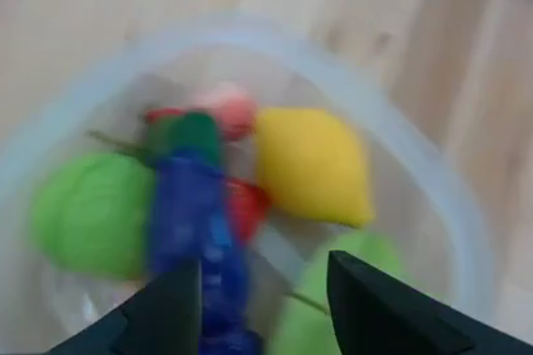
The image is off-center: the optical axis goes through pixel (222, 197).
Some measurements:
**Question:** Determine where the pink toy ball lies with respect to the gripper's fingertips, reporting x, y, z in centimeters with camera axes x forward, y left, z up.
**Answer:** (6.9, 0.9, 5.9)

